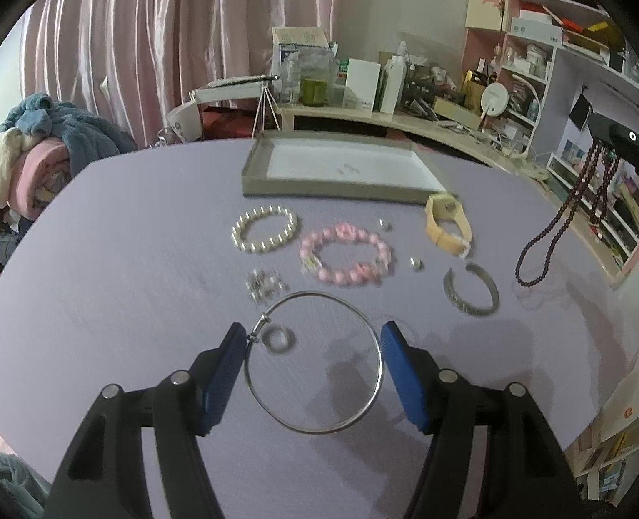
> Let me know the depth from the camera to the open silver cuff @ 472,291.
0.228 m
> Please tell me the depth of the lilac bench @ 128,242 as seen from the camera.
0.233 m
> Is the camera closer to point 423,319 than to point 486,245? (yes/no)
Yes
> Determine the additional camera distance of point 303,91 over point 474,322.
0.484 m
